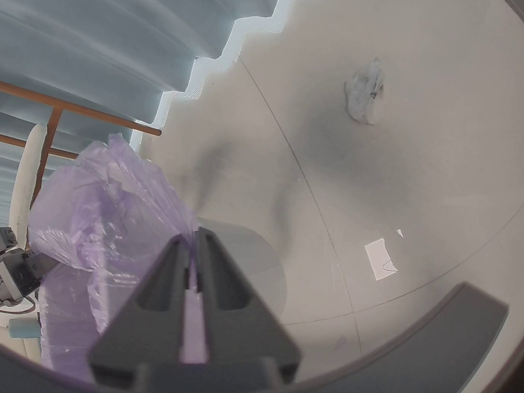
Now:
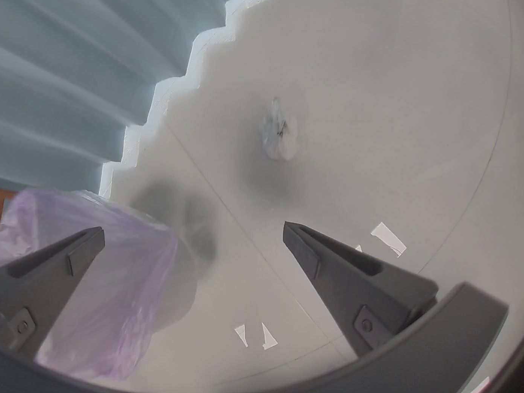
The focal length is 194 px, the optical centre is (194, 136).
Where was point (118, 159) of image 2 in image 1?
[182, 89]
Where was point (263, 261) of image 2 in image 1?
[319, 216]
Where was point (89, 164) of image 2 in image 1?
[150, 89]
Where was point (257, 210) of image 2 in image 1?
[325, 165]
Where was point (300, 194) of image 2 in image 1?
[371, 161]
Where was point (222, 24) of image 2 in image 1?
out of view
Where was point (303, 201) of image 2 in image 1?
[372, 168]
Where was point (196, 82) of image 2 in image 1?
[279, 26]
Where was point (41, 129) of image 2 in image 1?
[113, 44]
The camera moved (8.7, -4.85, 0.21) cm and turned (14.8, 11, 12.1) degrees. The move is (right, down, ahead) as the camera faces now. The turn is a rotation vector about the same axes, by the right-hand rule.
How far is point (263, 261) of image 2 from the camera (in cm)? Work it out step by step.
Same point in image 1: (319, 216)
Lens distortion: too large to triangulate
Depth ≈ 32.6 cm
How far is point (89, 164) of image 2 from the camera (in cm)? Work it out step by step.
Same point in image 1: (150, 89)
Lens distortion: too large to triangulate
Depth ≈ 71.9 cm
